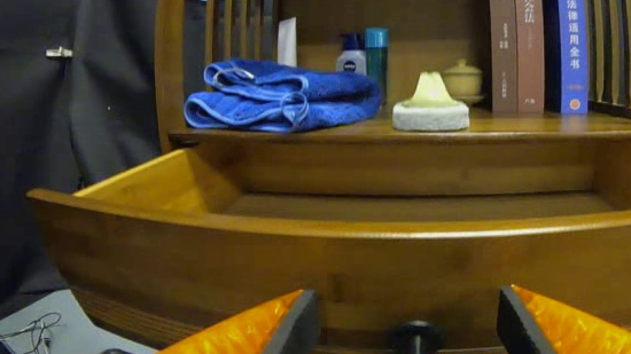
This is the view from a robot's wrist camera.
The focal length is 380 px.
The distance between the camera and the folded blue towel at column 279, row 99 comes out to 36.8 cm.
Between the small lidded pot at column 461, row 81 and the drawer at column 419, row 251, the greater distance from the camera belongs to the small lidded pot.
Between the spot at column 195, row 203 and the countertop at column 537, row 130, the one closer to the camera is the countertop at column 537, row 130.
